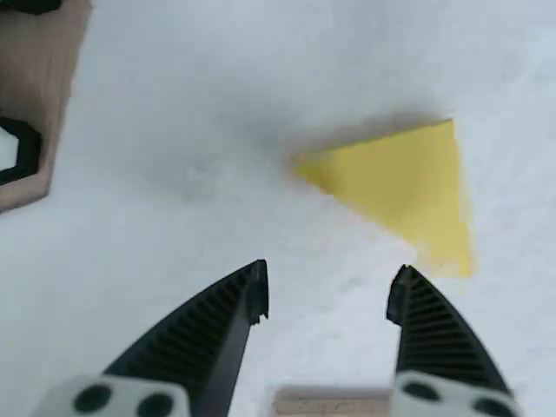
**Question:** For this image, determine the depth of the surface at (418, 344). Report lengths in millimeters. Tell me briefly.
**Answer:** 89 millimeters from the camera.

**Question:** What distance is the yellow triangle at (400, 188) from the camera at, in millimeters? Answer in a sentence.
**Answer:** Its depth is about 178 millimeters.

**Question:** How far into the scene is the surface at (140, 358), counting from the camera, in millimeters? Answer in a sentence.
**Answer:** It's roughly 82 millimeters from the lens.

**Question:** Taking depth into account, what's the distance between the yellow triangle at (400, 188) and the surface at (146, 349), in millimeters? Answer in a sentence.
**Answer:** I get 132 millimeters.

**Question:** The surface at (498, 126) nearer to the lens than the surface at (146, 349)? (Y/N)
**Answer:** N.

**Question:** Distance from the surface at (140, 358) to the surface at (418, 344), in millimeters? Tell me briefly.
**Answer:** Estimated: 60 millimeters.

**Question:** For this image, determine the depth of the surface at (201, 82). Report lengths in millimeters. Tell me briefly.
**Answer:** 150 millimeters.

